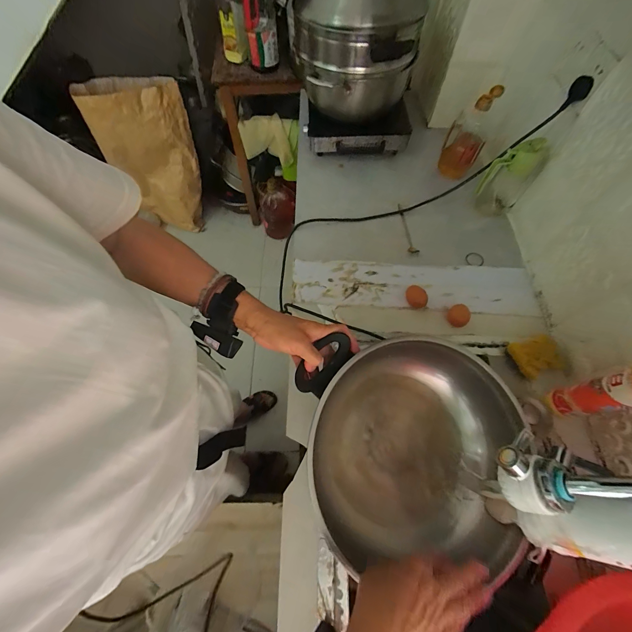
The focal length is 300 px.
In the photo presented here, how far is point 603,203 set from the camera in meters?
0.57

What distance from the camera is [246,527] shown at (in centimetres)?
72.3

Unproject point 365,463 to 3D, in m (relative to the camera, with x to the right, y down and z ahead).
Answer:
(0.078, 0.235, 0.482)

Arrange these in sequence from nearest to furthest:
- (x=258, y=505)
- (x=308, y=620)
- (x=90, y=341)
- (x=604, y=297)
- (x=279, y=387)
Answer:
(x=90, y=341), (x=308, y=620), (x=604, y=297), (x=258, y=505), (x=279, y=387)

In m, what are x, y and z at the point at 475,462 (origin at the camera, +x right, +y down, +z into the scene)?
(0.254, 0.234, 0.482)

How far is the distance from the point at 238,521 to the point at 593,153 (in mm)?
1096

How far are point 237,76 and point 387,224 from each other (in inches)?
34.90

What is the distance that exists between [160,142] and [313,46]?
1052 mm

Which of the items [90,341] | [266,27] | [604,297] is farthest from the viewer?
[266,27]

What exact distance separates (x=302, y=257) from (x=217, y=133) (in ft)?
3.77

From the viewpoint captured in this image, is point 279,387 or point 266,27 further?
point 279,387

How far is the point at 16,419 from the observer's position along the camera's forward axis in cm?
16.2

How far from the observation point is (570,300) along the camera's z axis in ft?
2.06

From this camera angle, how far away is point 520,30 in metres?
1.08

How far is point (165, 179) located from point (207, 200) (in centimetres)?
27.2

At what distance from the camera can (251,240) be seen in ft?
5.81

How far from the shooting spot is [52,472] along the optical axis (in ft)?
0.55

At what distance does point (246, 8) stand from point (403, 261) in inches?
37.47

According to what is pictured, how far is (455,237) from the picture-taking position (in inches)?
30.16

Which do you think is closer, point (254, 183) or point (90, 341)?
point (90, 341)

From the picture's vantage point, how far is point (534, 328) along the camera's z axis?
2.185 feet

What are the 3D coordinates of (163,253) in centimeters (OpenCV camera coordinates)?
(-19.1, -7.8, 36.9)

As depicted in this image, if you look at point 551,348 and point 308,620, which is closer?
point 308,620
